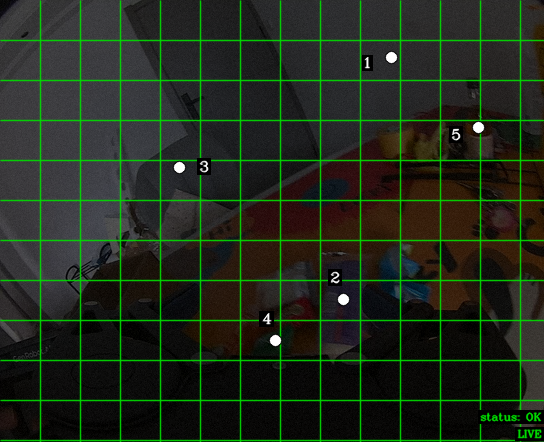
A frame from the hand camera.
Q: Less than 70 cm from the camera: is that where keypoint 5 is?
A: yes
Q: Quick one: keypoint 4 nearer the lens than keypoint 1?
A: yes
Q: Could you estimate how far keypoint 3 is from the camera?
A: 104.3 cm
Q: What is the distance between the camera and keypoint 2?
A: 22.7 cm
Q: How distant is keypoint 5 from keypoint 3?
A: 107.3 cm
